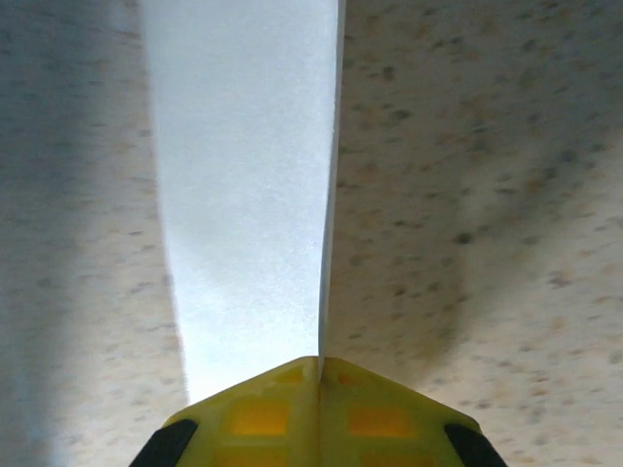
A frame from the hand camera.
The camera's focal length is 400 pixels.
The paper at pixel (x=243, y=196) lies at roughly 0.130m from the camera.
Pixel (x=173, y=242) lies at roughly 0.144m from the camera.
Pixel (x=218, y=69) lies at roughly 0.126m from the camera.
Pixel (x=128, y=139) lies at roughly 0.145m from the camera.
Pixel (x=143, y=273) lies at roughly 0.151m from the camera.
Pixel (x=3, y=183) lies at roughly 0.179m from the camera.
